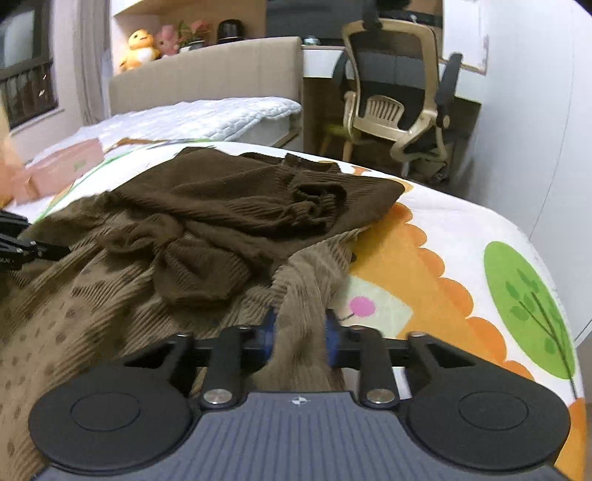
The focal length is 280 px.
Out of the cartoon-print mat @ x=463, y=259 and the white quilt @ x=207, y=118, closest to the camera is the cartoon-print mat.
The distance from the camera to the beige office chair @ x=400, y=107 is 925 mm.
Of the two, the spot at pixel x=185, y=172 and the dark-brown knit garment @ x=241, y=200, the farther is the spot at pixel x=185, y=172.
Looking through the camera, the spot at pixel x=400, y=353 is about 84 mm away.
The photo places the spot at pixel x=207, y=176 at a depth of 260 mm.
In camera coordinates, the spot at pixel x=241, y=279 has a depth of 170 mm.
